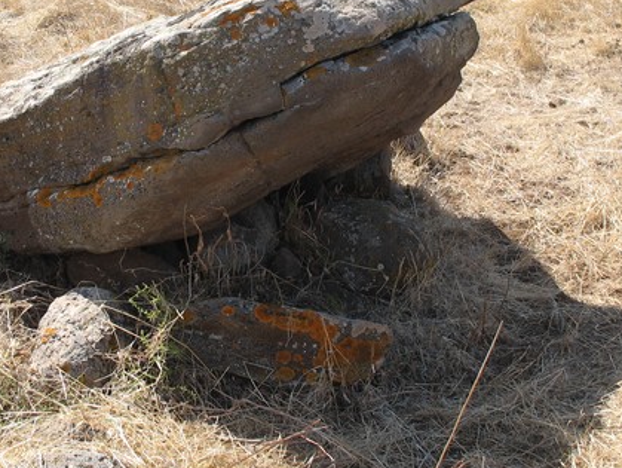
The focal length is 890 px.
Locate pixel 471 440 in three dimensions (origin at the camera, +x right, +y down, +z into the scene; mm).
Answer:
(636, 818, 3666)

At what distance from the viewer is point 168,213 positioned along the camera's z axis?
391cm

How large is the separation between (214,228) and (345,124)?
2.62 ft

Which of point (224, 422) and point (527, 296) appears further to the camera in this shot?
point (527, 296)

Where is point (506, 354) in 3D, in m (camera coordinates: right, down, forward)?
(0.90, 0.55, 4.23)

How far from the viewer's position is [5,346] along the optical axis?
12.1ft

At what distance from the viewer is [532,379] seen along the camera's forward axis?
3.97 m

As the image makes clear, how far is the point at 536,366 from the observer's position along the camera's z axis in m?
4.13

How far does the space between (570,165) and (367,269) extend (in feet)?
6.20

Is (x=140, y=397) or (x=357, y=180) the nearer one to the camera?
(x=140, y=397)

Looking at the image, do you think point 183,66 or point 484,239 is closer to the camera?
point 183,66

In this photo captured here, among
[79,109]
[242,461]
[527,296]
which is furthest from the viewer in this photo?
[527,296]

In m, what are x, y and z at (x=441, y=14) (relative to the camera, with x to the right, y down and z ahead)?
(0.59, -1.00, 4.04)

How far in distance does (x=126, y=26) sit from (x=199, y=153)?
13.2 feet

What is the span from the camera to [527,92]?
6.61 m

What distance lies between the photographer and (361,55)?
371 centimetres

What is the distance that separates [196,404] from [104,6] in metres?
5.03

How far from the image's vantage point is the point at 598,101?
6410 millimetres

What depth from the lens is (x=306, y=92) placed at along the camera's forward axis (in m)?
3.63

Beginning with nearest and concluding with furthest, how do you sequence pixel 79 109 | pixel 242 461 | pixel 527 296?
pixel 242 461 → pixel 79 109 → pixel 527 296

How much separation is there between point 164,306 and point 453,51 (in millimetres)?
1718

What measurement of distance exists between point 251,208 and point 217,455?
1.42 metres

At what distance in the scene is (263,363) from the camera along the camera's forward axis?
3778 millimetres
